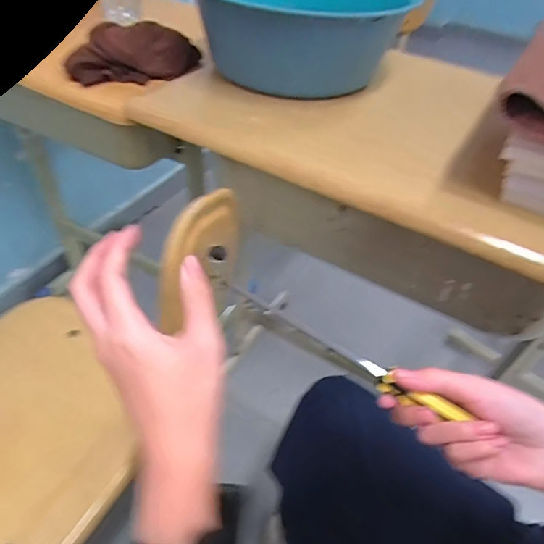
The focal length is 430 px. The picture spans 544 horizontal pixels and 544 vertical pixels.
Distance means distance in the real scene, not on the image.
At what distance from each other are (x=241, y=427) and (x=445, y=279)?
737 millimetres

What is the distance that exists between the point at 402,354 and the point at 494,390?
3.192 feet

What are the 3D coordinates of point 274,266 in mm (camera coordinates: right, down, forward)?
(6, -16, 1182)

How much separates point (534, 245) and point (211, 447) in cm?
30.8

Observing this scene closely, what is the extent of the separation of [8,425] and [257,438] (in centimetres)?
61.4

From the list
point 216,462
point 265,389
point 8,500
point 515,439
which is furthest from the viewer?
point 265,389

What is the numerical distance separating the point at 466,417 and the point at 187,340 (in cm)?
20.0

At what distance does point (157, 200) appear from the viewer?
1.509 metres

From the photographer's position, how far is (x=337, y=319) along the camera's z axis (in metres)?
1.235

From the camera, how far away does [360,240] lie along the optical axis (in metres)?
0.507

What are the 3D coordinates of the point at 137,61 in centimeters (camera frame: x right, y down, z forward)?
(-17.5, -27.3, 55.2)

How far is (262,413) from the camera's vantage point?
1.041 metres

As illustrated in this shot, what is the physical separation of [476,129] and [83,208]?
1272 millimetres

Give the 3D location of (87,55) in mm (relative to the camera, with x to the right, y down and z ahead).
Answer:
(-231, -271, 532)

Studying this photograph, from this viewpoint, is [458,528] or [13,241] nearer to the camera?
[458,528]

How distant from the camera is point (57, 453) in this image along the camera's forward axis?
21.59 inches

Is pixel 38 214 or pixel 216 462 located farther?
pixel 38 214

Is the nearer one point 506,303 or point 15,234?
point 506,303

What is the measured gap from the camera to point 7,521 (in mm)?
490

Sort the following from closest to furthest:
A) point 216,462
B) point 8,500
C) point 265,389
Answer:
point 216,462 → point 8,500 → point 265,389

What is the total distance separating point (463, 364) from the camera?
1187 millimetres

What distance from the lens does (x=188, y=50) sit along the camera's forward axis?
0.571 metres

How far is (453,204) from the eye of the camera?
38.9cm
